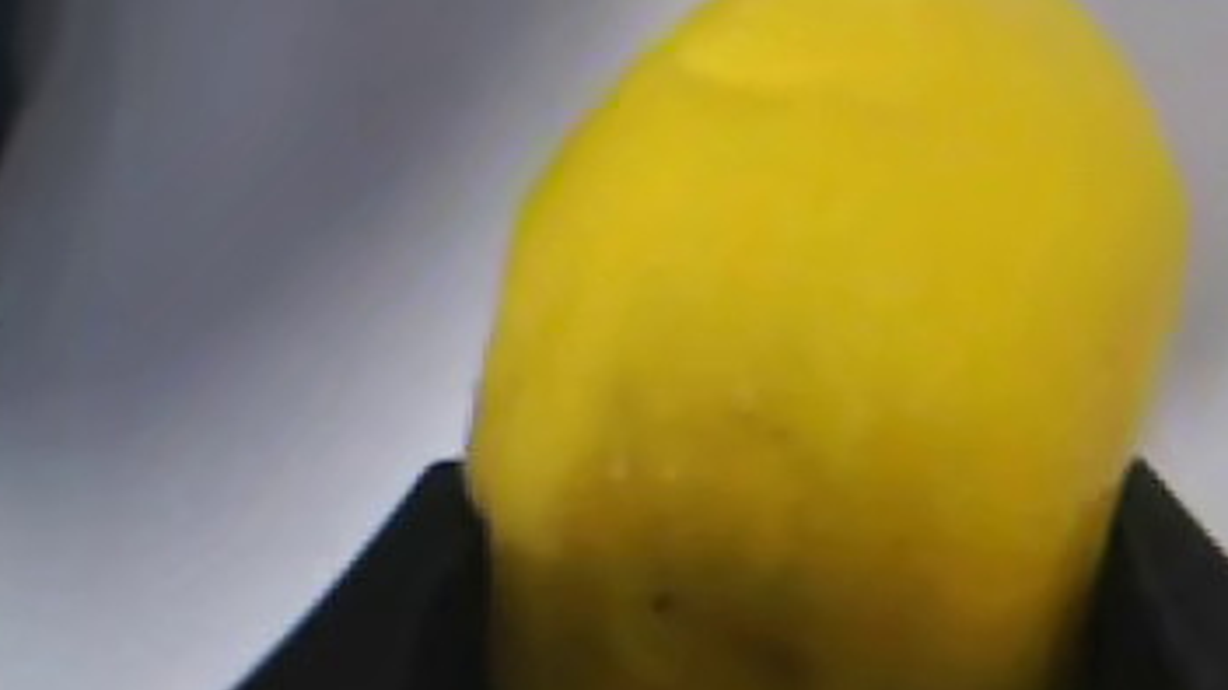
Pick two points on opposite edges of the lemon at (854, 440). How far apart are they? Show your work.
Actual size ≈ 4.1 cm
Edge pixels: (492, 343), (1110, 510)
Size in pixels = √((1110 - 492)² + (510 - 343)²) = 640 px
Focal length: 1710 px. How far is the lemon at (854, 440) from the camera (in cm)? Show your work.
Distance = focal length × actual size / size in pixels = 1710 × 4.1 / 640 = 11.0 cm
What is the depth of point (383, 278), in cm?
18.4
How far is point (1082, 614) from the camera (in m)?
0.10
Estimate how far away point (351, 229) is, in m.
0.18
